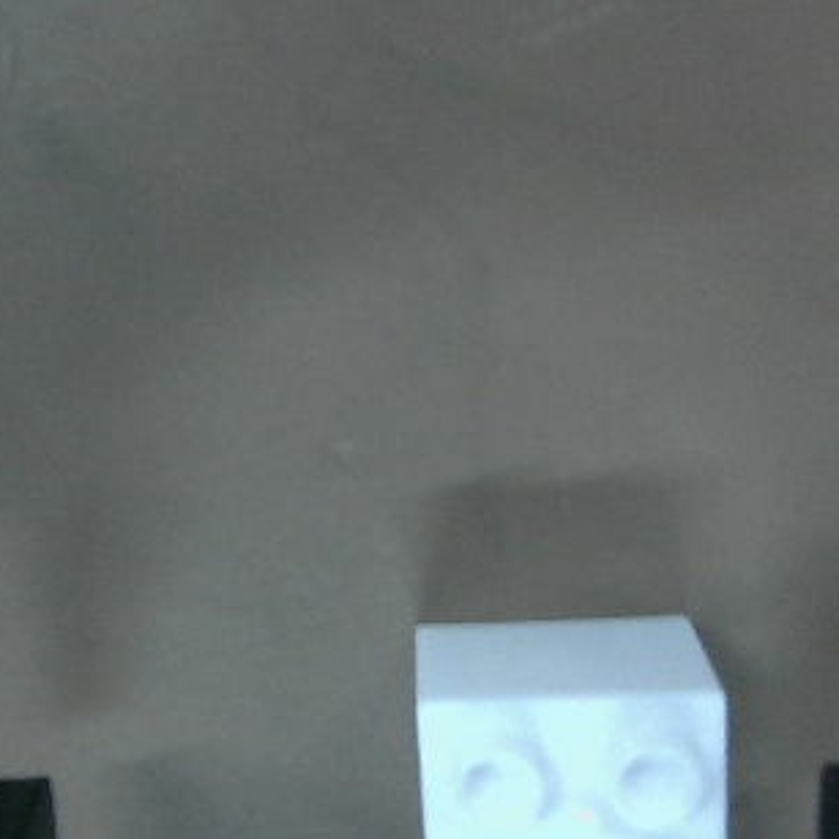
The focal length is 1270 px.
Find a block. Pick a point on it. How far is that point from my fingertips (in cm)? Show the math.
Where the fingertips would meet: pixel (429, 802), depth ≈ 16.0 cm
Block: pixel (572, 791), depth ≈ 13.2 cm
Forward = object depth - fingertip depth = 13.2 - 16.0 = -2.8 cm
Right of the fingertips ≈ 1.3 cm
Down from the fingertips ≈ -1.1 cm
Distance = √(forward² + right² + down²) = √((-2.8)² + 1.3² + (-1.1)²) = 3.3 cm
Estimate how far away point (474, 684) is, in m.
0.136
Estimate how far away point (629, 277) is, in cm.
14.0
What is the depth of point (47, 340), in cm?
14.5
